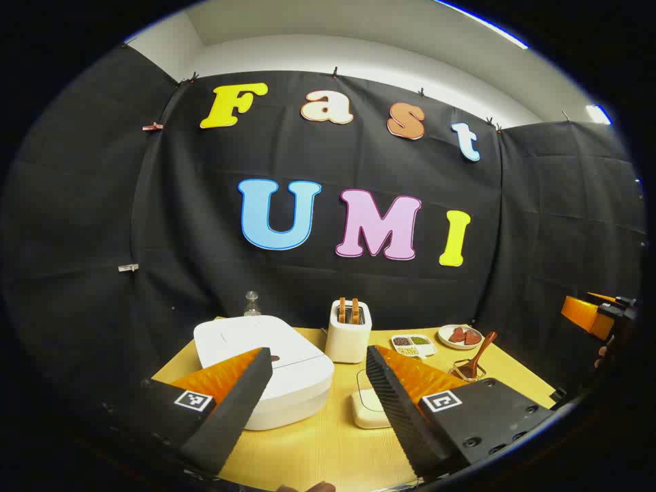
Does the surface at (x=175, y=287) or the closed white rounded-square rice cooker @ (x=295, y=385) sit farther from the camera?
surface at (x=175, y=287)
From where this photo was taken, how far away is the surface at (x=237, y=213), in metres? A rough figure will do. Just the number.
0.80
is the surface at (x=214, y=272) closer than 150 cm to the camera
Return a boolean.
true
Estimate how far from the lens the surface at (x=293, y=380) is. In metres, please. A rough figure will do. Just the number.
0.30
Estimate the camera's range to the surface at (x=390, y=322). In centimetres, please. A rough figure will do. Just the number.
83
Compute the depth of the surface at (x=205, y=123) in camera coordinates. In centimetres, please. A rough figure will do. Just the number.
73
